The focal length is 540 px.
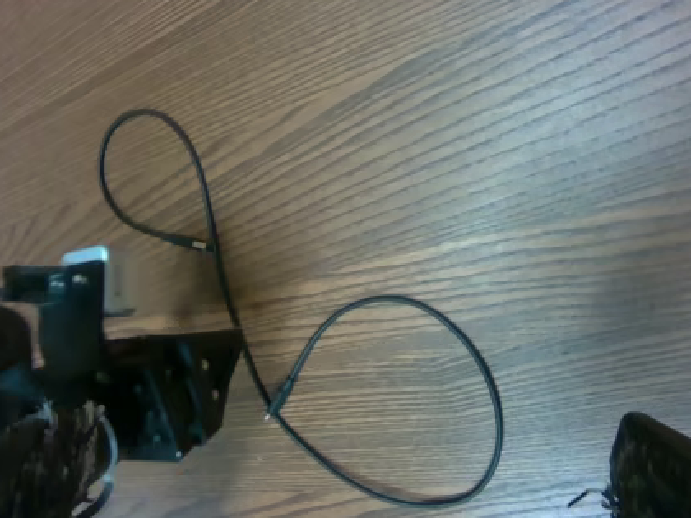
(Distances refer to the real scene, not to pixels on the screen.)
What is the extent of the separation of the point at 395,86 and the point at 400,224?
90mm

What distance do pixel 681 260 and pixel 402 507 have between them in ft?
0.82

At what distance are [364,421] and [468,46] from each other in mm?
265

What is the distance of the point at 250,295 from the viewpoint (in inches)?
16.42

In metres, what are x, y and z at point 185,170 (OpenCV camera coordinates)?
(-0.128, -0.071, 0.427)

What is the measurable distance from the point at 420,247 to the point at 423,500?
0.593ft

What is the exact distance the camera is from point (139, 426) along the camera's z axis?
0.31m

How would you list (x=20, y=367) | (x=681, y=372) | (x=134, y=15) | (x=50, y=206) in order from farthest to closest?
1. (x=50, y=206)
2. (x=134, y=15)
3. (x=681, y=372)
4. (x=20, y=367)

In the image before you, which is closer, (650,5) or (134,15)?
(650,5)

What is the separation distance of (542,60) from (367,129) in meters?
0.12

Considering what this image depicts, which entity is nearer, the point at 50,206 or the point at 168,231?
the point at 168,231

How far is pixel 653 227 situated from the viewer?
11.54 inches

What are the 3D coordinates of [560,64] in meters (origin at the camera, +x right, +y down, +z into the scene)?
(0.124, -0.112, 0.301)

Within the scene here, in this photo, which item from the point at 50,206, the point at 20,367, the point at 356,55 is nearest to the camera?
the point at 20,367

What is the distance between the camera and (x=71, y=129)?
0.47 meters

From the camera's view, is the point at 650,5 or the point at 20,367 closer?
the point at 20,367

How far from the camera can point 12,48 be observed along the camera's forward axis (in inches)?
19.42

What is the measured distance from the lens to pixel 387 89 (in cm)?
34.7

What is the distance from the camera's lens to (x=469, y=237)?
0.34 m

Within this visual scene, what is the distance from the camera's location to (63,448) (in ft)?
0.30

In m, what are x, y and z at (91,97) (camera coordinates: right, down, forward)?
(-0.220, -0.140, 0.460)

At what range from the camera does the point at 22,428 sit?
0.272 ft

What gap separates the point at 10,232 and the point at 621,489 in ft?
1.91
